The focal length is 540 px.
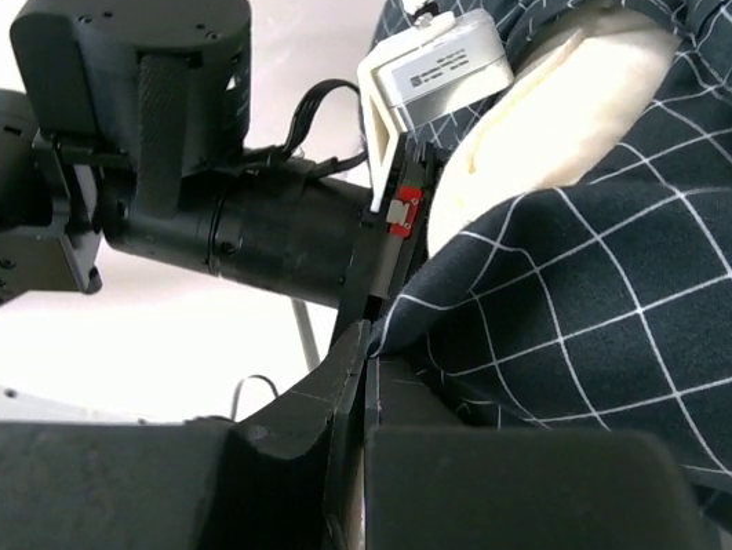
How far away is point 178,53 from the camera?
16.5 centimetres

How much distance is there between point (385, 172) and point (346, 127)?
0.502 metres

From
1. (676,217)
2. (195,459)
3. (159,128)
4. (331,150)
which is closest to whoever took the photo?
(195,459)

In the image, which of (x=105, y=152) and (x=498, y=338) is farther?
(x=105, y=152)

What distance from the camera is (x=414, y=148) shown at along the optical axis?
8.37 inches

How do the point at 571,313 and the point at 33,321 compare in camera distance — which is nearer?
the point at 571,313

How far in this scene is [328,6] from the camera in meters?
0.597

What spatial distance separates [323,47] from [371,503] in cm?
65.2

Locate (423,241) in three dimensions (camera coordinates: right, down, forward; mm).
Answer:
(23, -13, 212)

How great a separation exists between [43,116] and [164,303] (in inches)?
23.47

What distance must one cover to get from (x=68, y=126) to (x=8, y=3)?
1.504 ft

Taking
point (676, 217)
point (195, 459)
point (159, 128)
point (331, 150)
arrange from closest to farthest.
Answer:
point (195, 459) < point (676, 217) < point (159, 128) < point (331, 150)

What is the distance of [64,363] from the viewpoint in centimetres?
76.5

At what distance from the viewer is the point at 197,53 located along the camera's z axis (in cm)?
16.7

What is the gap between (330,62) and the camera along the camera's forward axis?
631 millimetres

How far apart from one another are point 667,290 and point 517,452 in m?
0.115

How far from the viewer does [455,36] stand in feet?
0.574

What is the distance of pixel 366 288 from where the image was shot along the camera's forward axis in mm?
216

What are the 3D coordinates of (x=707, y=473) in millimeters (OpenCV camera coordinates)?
(85, 49, 130)

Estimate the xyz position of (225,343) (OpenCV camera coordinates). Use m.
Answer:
(-0.209, 0.103, 0.822)

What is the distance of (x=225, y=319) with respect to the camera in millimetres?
795

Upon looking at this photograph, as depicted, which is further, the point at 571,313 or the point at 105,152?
the point at 105,152

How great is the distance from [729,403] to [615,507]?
11.9 centimetres
